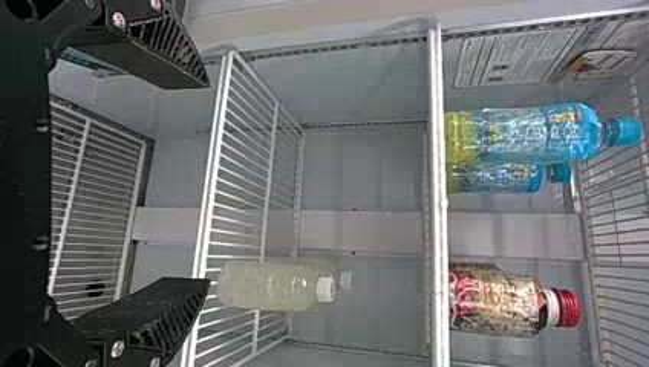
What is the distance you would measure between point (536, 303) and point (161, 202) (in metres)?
0.86

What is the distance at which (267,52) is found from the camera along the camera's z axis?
1.622 feet

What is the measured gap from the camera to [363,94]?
0.60m

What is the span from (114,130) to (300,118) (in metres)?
0.47

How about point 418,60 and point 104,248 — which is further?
point 104,248

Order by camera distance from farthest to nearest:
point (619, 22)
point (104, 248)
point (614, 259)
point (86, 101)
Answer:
point (104, 248) → point (86, 101) → point (614, 259) → point (619, 22)

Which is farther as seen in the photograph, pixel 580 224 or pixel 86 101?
pixel 86 101

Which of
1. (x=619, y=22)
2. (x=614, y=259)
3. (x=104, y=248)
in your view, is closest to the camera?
(x=619, y=22)

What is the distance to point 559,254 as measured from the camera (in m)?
0.60

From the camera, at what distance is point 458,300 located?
1.132 ft

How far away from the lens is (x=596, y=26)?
0.41 metres

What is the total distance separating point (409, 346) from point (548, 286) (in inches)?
11.17

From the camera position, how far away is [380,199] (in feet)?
2.39

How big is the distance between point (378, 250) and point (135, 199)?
2.109 ft

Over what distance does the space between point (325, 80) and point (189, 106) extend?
1.050 ft

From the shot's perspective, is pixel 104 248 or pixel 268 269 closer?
pixel 268 269

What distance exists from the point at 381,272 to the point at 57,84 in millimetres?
737

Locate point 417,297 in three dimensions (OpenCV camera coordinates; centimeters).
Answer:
(17.4, 23.1, 66.2)

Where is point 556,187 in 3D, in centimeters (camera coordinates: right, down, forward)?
(44.6, 1.0, 64.9)

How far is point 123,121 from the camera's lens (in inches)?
31.87

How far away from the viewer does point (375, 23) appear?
0.42 meters

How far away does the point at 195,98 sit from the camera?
2.177 feet

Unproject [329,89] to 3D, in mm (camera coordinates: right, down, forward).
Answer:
(0, -166, 594)
